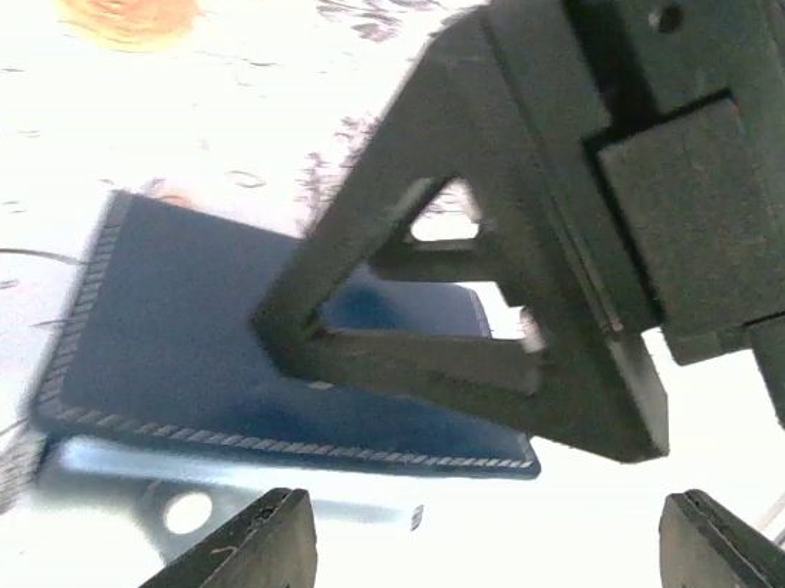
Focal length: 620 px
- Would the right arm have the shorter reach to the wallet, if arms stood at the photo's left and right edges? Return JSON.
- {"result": "no"}
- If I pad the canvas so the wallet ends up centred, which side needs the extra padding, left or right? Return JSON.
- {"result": "left"}
